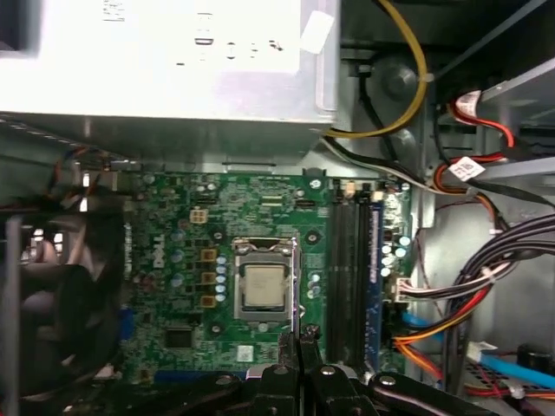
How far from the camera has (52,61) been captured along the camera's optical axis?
128mm

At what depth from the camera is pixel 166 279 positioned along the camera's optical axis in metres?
0.274

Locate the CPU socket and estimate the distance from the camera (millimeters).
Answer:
(262, 286), 270 millimeters

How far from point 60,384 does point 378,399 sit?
0.149m

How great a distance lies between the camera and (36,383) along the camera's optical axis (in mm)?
145

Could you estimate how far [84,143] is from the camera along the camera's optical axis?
19.3 centimetres

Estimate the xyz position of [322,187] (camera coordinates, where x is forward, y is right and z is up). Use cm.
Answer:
(27.5, 3.7, 2.0)

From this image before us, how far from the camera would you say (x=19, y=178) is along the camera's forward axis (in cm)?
17.6

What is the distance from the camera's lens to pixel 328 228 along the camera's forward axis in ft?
0.905

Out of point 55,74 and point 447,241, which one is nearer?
point 55,74

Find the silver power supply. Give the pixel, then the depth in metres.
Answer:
(174, 61), 0.130 metres

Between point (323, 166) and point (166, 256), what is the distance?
5.79 inches

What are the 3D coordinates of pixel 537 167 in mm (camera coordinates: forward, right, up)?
(164, 126, 22)

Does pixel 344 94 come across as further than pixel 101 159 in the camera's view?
Yes

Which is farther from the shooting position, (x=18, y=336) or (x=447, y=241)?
(x=447, y=241)

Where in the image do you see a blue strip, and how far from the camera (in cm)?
(375,276), 25.5 cm

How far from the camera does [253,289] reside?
0.883 ft

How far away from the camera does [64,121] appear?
14.1 centimetres

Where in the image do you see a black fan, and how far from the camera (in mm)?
(52,295), 156 mm

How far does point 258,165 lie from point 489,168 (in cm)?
16.0

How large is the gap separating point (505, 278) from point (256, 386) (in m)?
0.283
